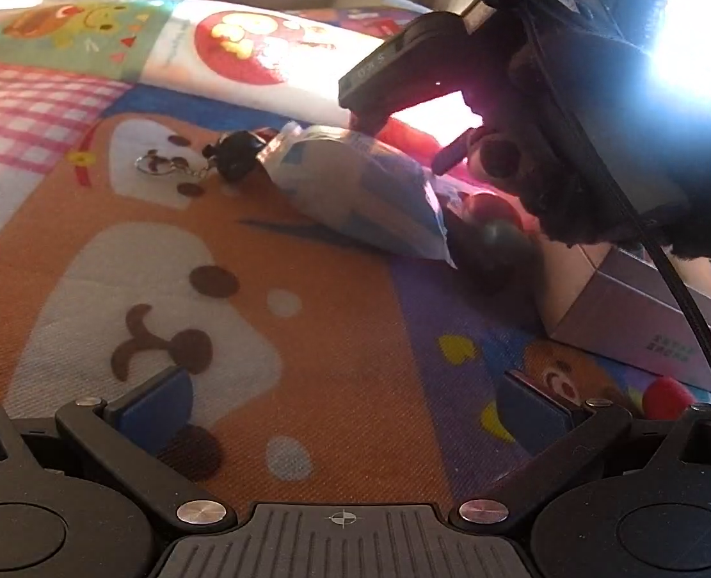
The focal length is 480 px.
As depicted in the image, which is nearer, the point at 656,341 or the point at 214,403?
the point at 214,403

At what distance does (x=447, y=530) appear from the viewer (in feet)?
0.20

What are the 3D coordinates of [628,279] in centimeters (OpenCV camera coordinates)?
(16.1, -0.4, 25.1)

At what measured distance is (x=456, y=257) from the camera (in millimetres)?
300

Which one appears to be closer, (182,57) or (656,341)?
(656,341)

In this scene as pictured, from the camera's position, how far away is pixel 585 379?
25.6cm

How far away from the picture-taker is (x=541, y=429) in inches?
4.32

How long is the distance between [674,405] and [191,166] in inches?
13.18

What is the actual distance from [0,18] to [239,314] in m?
0.48

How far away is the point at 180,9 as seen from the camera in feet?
1.39

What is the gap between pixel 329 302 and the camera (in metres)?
0.23

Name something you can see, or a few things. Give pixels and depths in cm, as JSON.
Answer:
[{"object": "bright patchwork cartoon mat", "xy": [315, 346], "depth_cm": 20.2}, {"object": "cardboard box", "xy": [654, 322], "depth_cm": 26.5}, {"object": "black keychain", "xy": [233, 157], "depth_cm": 27.1}]

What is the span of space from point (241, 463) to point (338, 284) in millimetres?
117

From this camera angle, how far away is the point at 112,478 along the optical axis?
69 millimetres

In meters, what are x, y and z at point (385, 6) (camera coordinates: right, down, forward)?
(0.056, -0.496, 0.742)

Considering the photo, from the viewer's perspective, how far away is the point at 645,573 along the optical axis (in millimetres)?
44

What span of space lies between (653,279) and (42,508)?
0.30m

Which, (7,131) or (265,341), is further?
(7,131)
